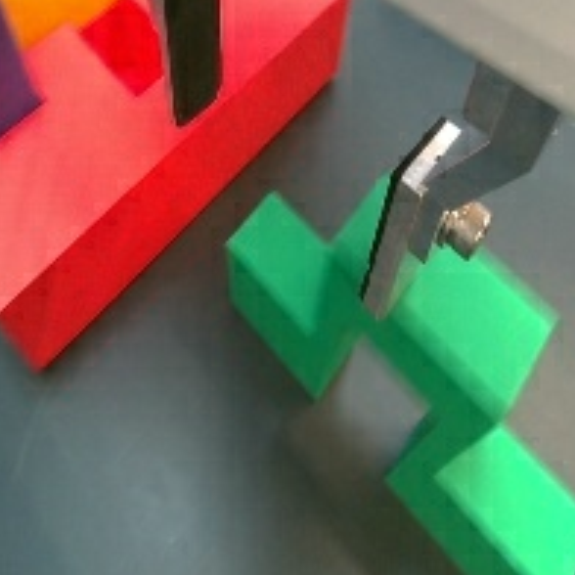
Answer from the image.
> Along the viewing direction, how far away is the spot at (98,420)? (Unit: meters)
0.217 meters, roughly.
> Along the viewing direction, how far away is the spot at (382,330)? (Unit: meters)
0.151 meters, roughly.
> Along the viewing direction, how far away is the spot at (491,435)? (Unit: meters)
0.184 meters, roughly.
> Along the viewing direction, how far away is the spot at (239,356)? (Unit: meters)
0.235 meters, roughly.
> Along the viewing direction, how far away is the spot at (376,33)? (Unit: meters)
0.330 meters, roughly.
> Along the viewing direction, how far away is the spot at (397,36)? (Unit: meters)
0.330 meters, roughly.
